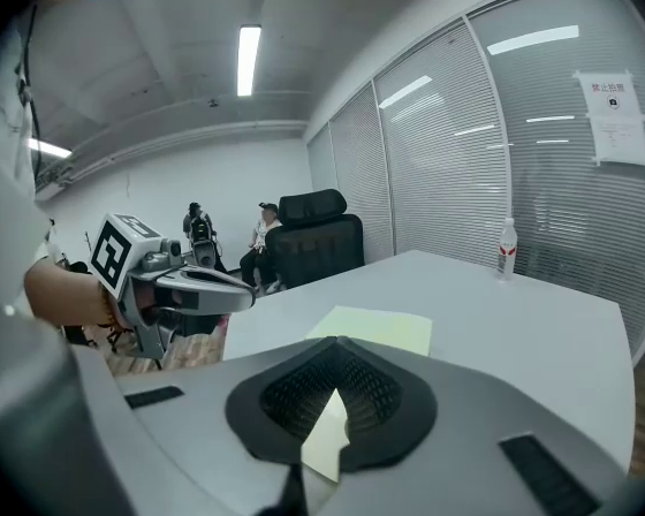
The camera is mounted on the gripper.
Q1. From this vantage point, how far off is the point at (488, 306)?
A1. 0.357 meters

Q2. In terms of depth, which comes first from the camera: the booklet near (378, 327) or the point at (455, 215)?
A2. The booklet near (378, 327)

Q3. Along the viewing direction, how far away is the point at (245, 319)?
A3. 0.545 meters

